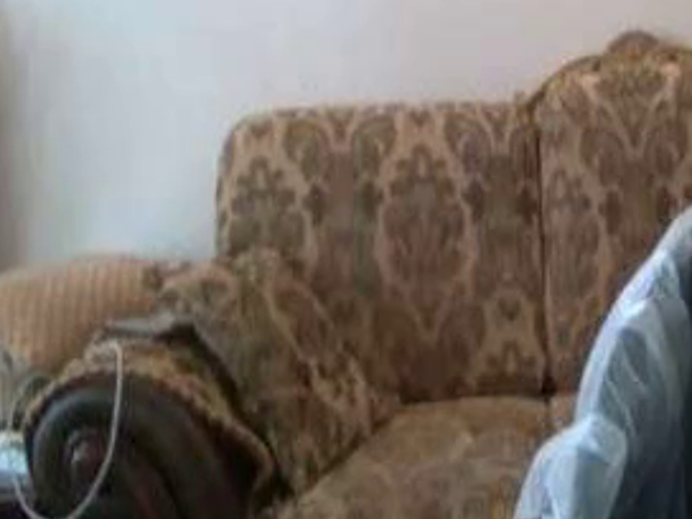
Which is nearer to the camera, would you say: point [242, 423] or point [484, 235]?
point [242, 423]
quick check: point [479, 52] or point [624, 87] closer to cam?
point [624, 87]
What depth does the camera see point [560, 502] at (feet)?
approximately 0.6ft
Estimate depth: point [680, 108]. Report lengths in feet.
approximately 6.0ft
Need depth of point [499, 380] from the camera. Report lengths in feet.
approximately 6.1ft
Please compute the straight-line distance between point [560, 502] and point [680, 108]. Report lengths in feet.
approximately 5.9ft
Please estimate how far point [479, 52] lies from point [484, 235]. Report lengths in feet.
approximately 1.5ft
